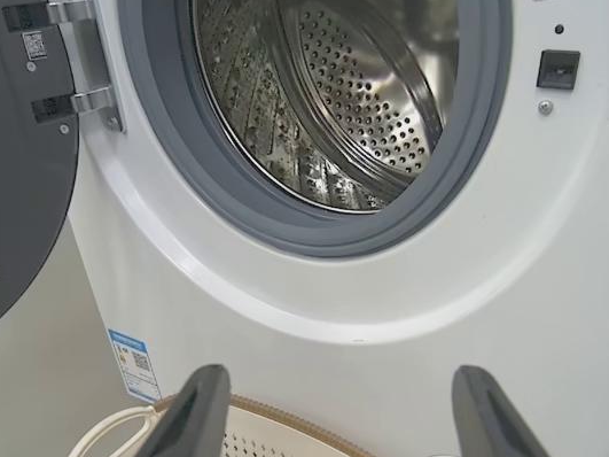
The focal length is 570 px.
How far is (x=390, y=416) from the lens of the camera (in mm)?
495

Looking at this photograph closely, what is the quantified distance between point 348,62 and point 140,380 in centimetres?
47.4

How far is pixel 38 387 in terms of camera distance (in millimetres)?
794

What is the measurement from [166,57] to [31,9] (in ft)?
0.348

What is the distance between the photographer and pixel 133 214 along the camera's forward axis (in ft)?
1.849

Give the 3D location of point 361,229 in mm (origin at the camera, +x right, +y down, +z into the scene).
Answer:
(45, 1, 450)

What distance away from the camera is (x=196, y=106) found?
1.744 ft

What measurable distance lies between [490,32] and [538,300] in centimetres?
17.2

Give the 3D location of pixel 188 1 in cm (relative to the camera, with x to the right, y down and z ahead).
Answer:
(-9.6, -18.8, 49.9)

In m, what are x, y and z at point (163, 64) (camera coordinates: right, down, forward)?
(-0.119, -0.137, 0.500)

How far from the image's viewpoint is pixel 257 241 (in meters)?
0.520

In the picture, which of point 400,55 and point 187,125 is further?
point 400,55

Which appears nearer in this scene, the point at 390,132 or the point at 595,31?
the point at 595,31

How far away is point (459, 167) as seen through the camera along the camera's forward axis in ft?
1.261

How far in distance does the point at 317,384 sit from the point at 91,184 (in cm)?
30.0

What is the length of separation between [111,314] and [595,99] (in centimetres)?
55.1

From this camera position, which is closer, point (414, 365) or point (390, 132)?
point (414, 365)

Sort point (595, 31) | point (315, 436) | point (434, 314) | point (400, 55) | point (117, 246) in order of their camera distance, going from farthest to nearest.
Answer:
point (400, 55) → point (117, 246) → point (315, 436) → point (434, 314) → point (595, 31)

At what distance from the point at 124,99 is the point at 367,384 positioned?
0.331 meters

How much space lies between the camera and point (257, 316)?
1.762ft

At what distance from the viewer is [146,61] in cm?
49.0

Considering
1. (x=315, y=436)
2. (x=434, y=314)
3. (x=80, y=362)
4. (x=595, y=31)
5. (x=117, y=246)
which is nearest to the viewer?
(x=595, y=31)

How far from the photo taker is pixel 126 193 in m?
0.564
